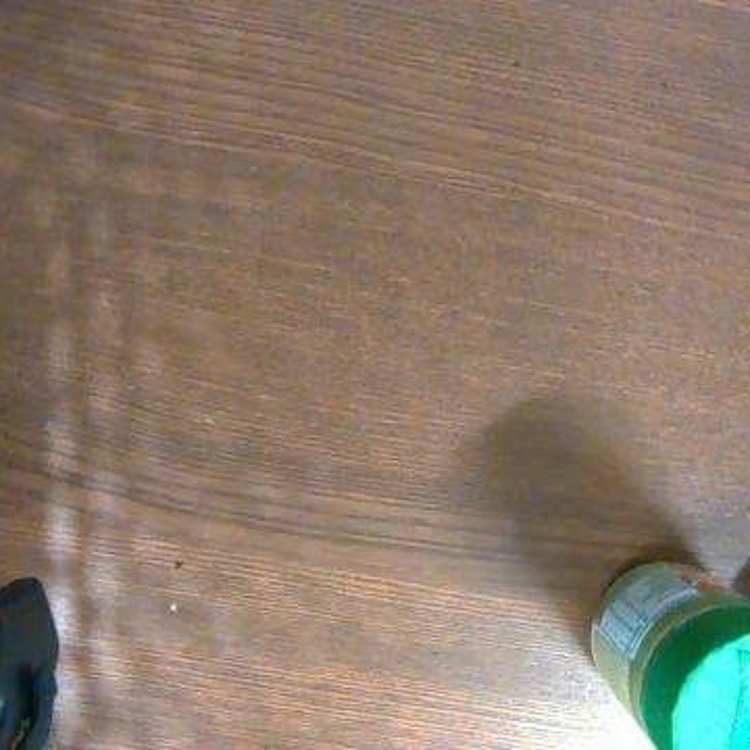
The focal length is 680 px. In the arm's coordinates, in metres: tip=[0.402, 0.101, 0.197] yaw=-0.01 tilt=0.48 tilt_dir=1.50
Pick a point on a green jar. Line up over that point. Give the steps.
Green jar: at (682, 634)
Where the gripper would land: (383, 461)
Gap right in the image ≈ 0.106 m
Gap up in the image ≈ -0.054 m
Image right, in the arm's axes = (cos(yaw), sin(yaw)) = (cos(-0.01), sin(-0.01)) = (1.000, -0.010)
Image up, in the arm's axes = (-sin(yaw), cos(yaw)) = (0.010, 1.000)
Move = gap right * image right + gap up * image up = 0.106 * (1.000, -0.010) + (-0.054) * (0.010, 1.000) = (0.105, -0.055) m
New position = tip + move = (0.402, 0.101) + (0.105, -0.055) = (0.507, 0.046) m
Distance to move = sqrt(0.105^2 + (-0.055)^2) = 0.119 m
Lined up already (within 0.02 m)? 0.119 >= 0.02, so no
